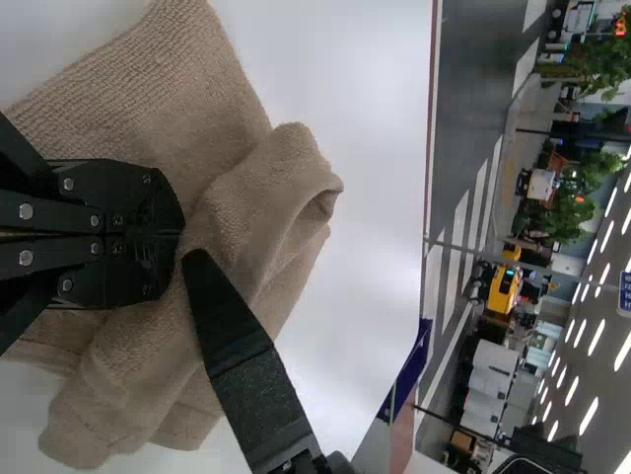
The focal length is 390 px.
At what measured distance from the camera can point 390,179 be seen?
0.513 metres

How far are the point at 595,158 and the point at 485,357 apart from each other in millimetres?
6669

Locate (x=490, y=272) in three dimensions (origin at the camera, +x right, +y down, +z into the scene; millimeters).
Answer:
(3177, 703, 6975)

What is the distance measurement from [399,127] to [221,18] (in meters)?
0.309

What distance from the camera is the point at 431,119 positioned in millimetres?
3076

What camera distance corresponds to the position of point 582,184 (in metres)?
10.495

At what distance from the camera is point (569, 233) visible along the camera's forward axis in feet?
31.946

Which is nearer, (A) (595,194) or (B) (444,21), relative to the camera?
(B) (444,21)

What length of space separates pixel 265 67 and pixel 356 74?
133 mm

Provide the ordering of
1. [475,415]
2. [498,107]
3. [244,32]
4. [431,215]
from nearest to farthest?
[244,32] < [431,215] < [498,107] < [475,415]

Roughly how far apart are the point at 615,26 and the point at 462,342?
6.805 m

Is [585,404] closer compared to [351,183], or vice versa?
[351,183]

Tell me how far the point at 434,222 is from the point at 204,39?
3.860 meters

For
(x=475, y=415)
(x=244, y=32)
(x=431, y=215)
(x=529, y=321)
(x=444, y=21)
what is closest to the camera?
(x=244, y=32)

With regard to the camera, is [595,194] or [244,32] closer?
[244,32]

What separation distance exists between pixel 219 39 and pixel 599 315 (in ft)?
31.001

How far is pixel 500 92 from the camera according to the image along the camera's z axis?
16.934 ft

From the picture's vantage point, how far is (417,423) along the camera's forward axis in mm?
5877

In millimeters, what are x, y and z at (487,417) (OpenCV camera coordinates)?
(3478, 3705, 7727)

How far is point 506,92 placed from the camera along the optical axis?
5.494 m

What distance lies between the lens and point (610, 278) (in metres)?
8.867

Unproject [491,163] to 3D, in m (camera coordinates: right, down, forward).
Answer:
(2.620, -1.034, 5.717)

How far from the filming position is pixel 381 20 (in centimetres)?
39.3
